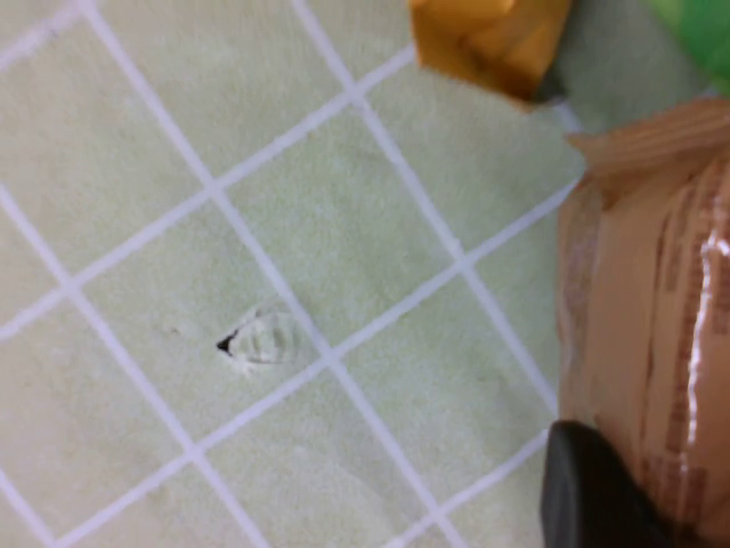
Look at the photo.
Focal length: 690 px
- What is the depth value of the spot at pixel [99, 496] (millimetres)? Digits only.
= 165
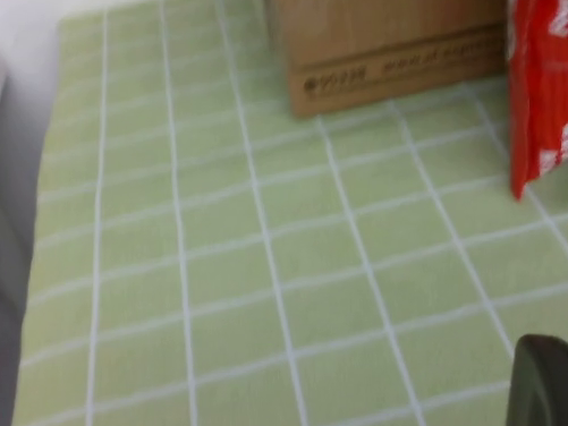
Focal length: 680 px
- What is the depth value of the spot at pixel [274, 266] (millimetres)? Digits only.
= 366
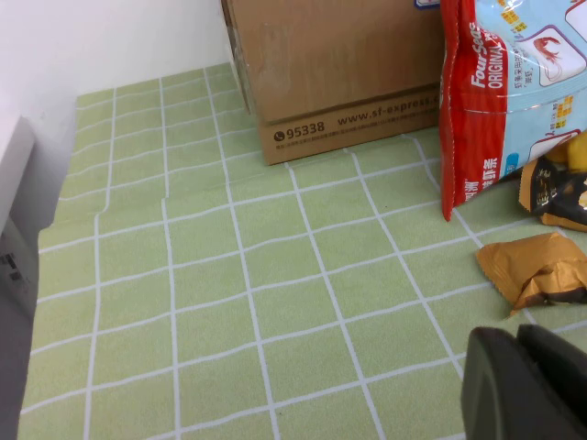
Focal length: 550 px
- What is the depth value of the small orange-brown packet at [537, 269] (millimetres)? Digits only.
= 292
